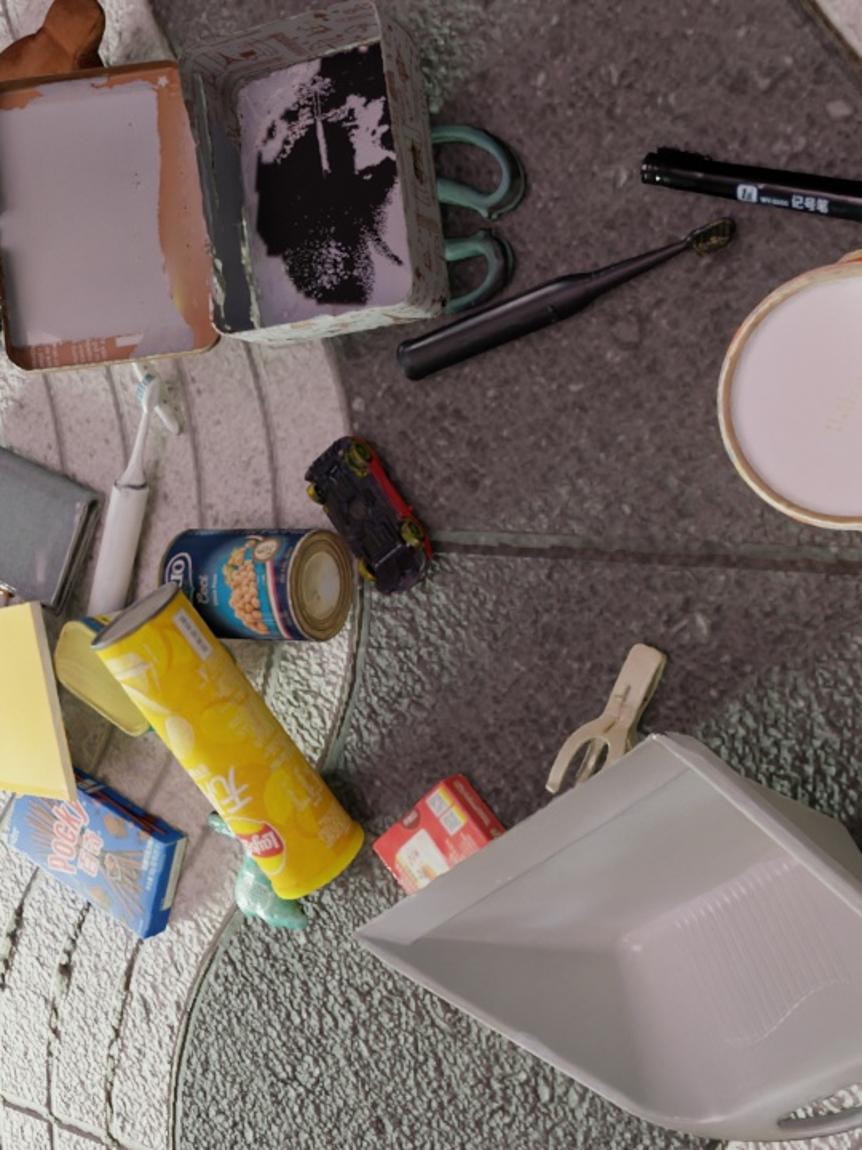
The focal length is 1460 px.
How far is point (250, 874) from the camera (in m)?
1.015
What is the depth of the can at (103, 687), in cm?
103.4
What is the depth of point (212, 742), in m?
0.916
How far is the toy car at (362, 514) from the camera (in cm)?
93.1
